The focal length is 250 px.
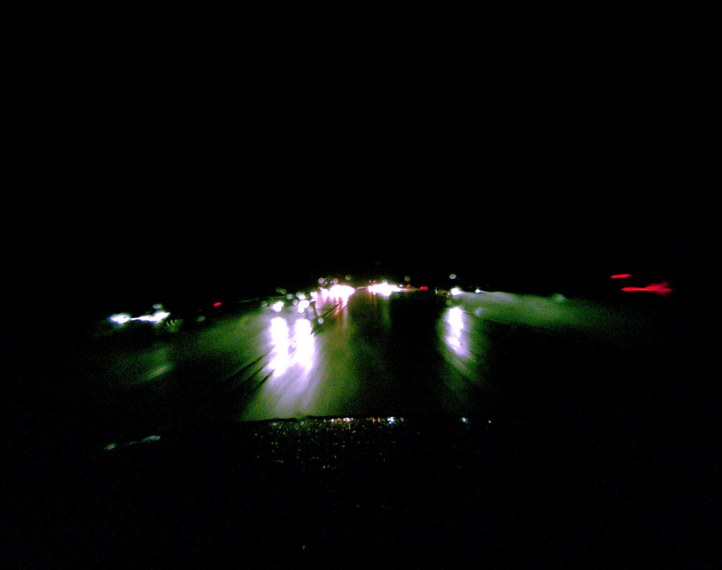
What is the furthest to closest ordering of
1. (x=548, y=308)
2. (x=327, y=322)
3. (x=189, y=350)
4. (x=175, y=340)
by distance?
1. (x=548, y=308)
2. (x=327, y=322)
3. (x=175, y=340)
4. (x=189, y=350)

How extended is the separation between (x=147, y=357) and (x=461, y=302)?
19364mm

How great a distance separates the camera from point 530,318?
36.5 feet

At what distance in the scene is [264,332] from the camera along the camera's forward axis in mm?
10112

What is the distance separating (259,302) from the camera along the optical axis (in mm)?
33152

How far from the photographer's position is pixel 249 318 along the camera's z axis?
50.2ft

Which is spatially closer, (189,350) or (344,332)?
(189,350)

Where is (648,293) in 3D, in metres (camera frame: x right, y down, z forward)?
(13.47, 0.27, 11.92)

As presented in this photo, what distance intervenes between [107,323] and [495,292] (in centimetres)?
2617

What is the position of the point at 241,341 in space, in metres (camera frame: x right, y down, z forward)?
(-4.12, 1.81, 8.62)

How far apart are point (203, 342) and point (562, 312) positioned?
15825 mm

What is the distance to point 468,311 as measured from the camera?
46.5ft

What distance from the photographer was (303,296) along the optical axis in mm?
15334

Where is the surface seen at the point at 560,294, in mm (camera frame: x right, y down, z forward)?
(11238, 384, 14354)

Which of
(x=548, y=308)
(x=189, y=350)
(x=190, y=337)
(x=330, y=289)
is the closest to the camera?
(x=189, y=350)

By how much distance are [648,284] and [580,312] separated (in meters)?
13.9

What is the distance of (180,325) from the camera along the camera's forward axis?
33.5ft

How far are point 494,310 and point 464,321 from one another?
4.00 metres

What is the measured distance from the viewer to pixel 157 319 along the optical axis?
371 inches

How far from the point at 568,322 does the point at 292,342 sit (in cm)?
1014

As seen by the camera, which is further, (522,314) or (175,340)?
(522,314)

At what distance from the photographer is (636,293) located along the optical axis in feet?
40.9
